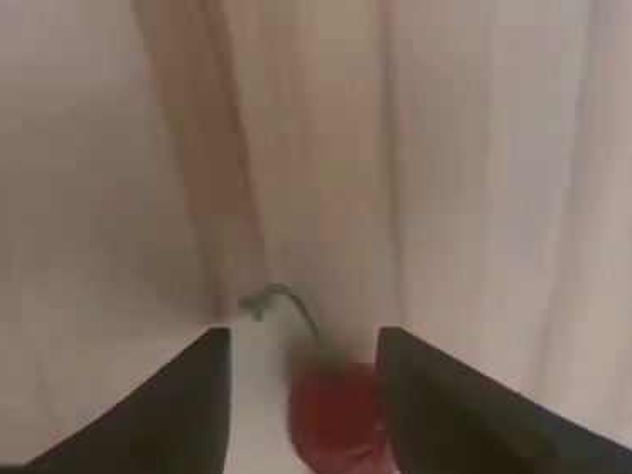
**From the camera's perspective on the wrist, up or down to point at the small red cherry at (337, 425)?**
down

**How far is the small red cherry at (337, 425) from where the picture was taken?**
4 inches

